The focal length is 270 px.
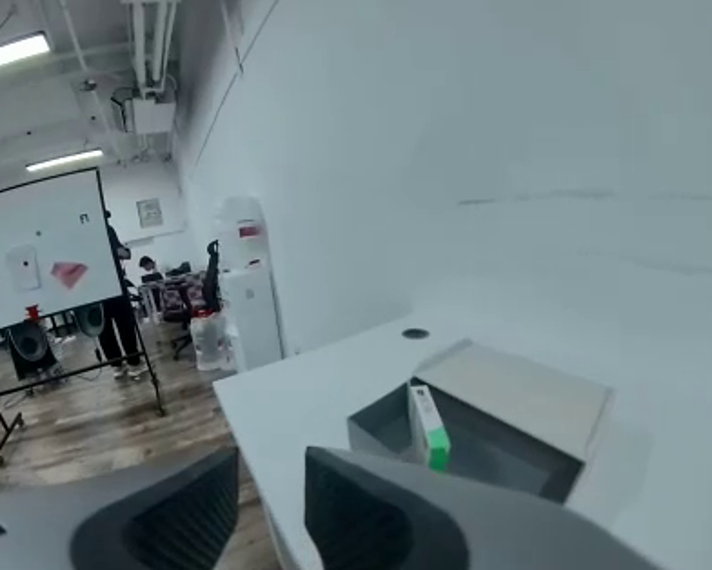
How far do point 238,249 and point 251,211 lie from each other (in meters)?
0.24

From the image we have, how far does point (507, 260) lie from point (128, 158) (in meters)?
5.23

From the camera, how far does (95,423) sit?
110.8 cm

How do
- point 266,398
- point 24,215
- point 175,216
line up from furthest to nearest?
point 175,216 → point 24,215 → point 266,398

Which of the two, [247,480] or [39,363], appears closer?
[247,480]

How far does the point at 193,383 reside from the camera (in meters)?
1.71

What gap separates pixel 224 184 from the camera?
78.58 inches

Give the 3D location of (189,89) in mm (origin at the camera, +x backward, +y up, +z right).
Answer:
(-2257, 2165, -1596)

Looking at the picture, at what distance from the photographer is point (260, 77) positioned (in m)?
1.20

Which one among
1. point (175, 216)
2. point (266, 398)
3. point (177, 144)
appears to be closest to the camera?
point (266, 398)

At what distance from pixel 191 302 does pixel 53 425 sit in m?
1.58

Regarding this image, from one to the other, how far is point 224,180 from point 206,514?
237.0 centimetres

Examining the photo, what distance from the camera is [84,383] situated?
1.53m

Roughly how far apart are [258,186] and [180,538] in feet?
5.47

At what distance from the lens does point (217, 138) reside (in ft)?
6.36

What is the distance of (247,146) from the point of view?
59.37 inches

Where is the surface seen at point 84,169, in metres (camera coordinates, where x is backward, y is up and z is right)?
(-1.076, 0.773, -1.557)

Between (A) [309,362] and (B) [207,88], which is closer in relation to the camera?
(A) [309,362]

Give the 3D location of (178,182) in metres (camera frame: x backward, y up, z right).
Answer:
(-3.951, 1.878, -2.925)

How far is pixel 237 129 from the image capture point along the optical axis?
1582 mm

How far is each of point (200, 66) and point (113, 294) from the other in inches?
84.91

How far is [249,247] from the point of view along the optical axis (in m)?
1.52

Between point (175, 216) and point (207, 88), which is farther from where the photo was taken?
point (175, 216)
